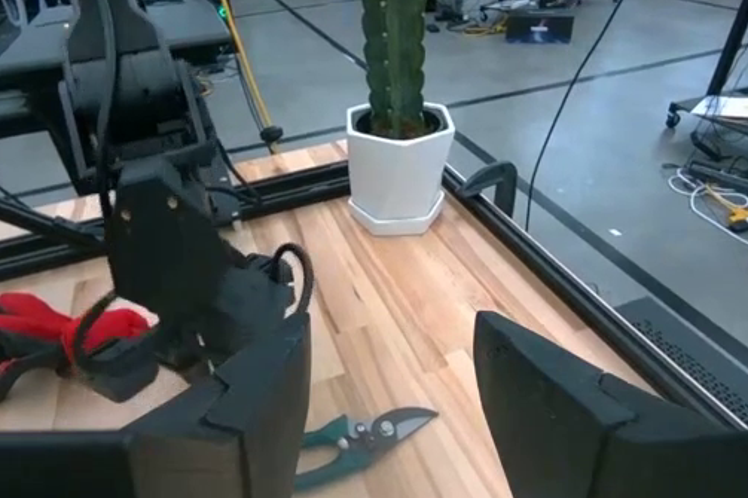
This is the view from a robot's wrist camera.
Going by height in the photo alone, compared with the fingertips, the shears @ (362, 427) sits lower.
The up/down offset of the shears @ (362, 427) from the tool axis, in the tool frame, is 232 mm down.
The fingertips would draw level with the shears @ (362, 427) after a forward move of 236 mm.
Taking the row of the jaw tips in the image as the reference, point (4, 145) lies above it.
